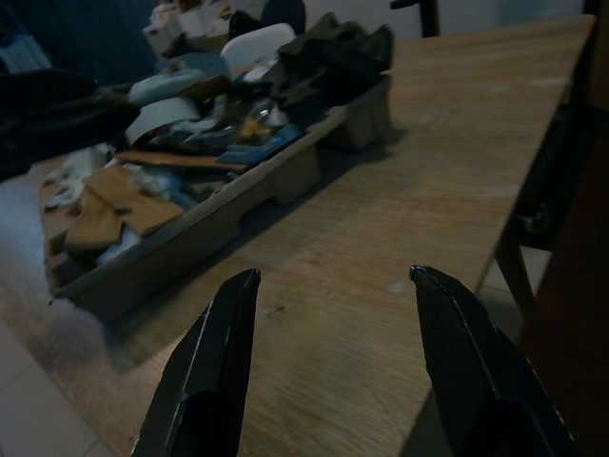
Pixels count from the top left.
Of the two, point 346,241 and point 321,329, which is closest to the camera?
Answer: point 321,329
I'm wondering how far point 87,261 is from point 459,162. Measure in cm. Leave out the unit.
Answer: 30.5
Range to point 155,129? Measure in cm. Leave out the unit.
Answer: 37.9
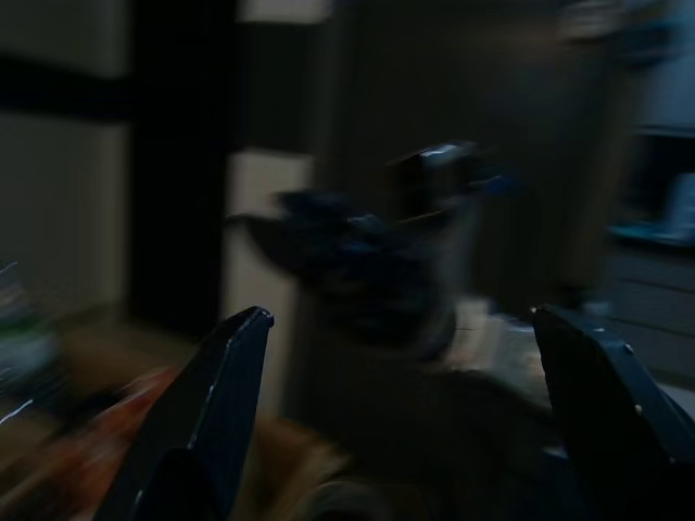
Of the two, point 547,276 and point 552,375, which is closest to the camera?
Answer: point 552,375
I'm wondering how far point 586,71 is from point 177,418. Measure in cm. Leave out the unit.
Answer: 97.0
Range to point 521,43? Measure in cm. Leave out the unit.
Answer: 83.7
